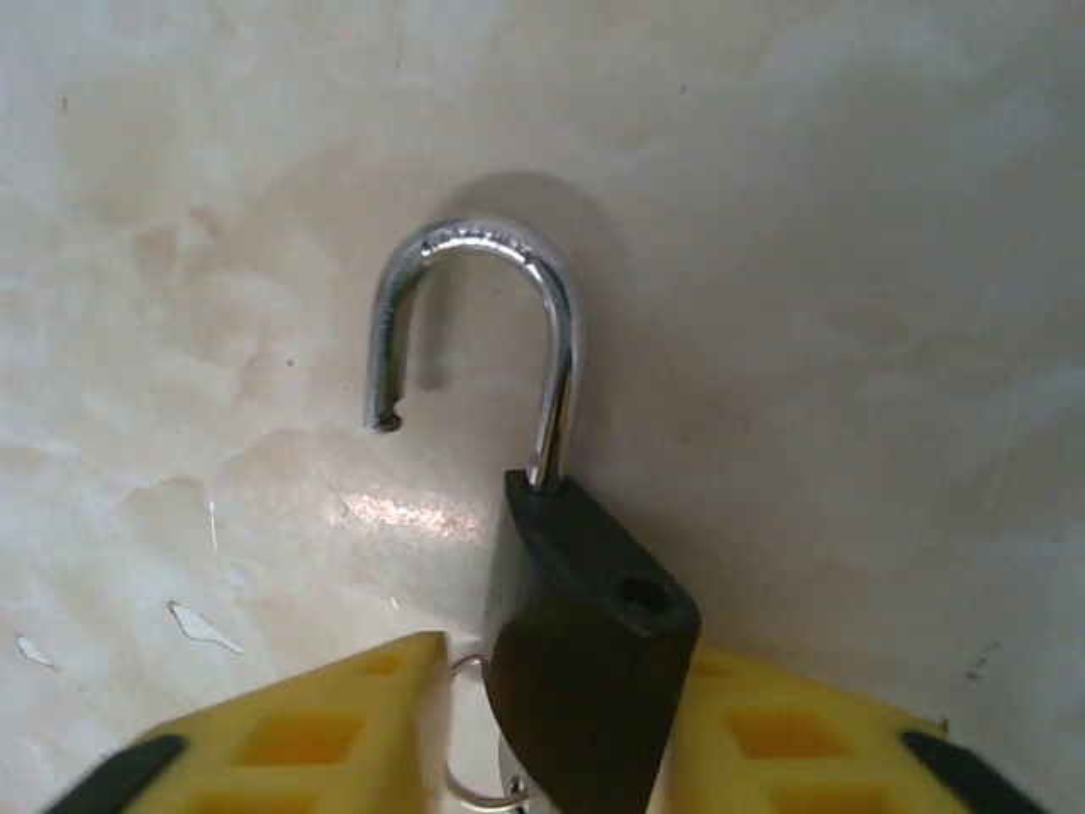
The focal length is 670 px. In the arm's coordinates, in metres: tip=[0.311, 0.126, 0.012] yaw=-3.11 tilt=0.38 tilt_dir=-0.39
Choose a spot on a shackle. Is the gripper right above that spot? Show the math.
Shackle: pixel (484, 234)
Going straight down, the gripper lands at: (547, 666)
Offset right in the picture ≈ -0.007 m
Offset up in the picture ≈ 0.058 m
Picture right, in the arm's axes = (cos(yaw), sin(yaw)) = (cos(-3.11), sin(-3.11)) = (-1.000, -0.032)
Picture up, in the arm's axes = (-sin(yaw), cos(yaw)) = (0.032, -1.000)
Move = offset right × picture right + offset up × picture up = -0.007 × (-1.000, -0.032) + 0.058 × (0.032, -1.000) = (0.009, -0.058) m
New position = tip + move = (0.311, 0.126) + (0.009, -0.058) = (0.320, 0.068) m
Distance to move = √(0.009² + (-0.058)²) = 0.059 m
Lined up (within 0.02 m)? 0.059 ≥ 0.02, so no
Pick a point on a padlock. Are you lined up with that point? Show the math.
Padlock: pixel (587, 653)
Going straight down, the gripper lands at: (547, 666)
Offset right in the picture ≈ 0.011 m
Offset up in the picture ≈ 0.017 m
Picture right, in the arm's axes = (cos(yaw), sin(yaw)) = (cos(-3.11), sin(-3.11)) = (-1.000, -0.032)
Picture up, in the arm's axes = (-sin(yaw), cos(yaw)) = (0.032, -1.000)
Move = offset right × picture right + offset up × picture up = 0.011 × (-1.000, -0.032) + 0.017 × (0.032, -1.000) = (-0.010, -0.017) m
New position = tip + move = (0.311, 0.126) + (-0.010, -0.017) = (0.301, 0.109) m
Distance to move = √((-0.010)² + (-0.017)²) = 0.01972 m
Lined up (within 0.02 m)? 0.01972 < 0.02, so yes
